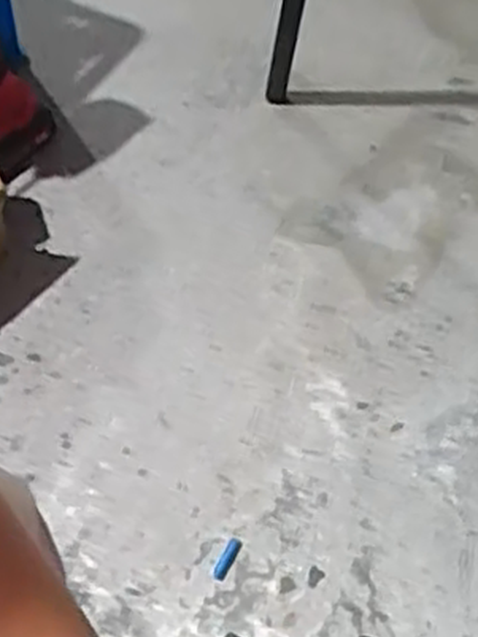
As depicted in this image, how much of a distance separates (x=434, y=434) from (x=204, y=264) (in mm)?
257

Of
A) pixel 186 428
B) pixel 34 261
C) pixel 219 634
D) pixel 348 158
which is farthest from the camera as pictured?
pixel 348 158

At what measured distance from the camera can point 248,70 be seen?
3.476 ft

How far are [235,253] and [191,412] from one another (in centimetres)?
17.6

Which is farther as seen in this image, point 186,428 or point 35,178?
point 35,178

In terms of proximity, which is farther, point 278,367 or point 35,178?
point 35,178

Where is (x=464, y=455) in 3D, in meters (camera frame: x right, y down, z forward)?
(0.179, 0.109, 0.760)

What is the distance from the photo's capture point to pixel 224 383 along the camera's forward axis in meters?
0.797

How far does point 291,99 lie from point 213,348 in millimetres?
352

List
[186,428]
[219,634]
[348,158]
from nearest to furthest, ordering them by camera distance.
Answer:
[219,634], [186,428], [348,158]

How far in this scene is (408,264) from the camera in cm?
89.6

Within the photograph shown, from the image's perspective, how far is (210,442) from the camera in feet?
2.495

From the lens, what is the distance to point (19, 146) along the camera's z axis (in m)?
0.939

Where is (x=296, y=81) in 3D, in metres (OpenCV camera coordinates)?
(0.061, -0.253, 1.073)

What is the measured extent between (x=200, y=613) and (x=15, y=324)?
12.43 inches

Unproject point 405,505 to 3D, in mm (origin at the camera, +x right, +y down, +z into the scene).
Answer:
(128, 144, 732)

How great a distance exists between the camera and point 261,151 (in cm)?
97.2

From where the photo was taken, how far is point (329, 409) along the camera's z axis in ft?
2.568

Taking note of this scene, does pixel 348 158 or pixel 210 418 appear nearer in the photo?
pixel 210 418

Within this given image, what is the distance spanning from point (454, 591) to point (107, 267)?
412mm

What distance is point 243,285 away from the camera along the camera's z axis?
2.844 ft

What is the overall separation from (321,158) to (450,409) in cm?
31.2

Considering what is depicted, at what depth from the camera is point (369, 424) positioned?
0.782 metres
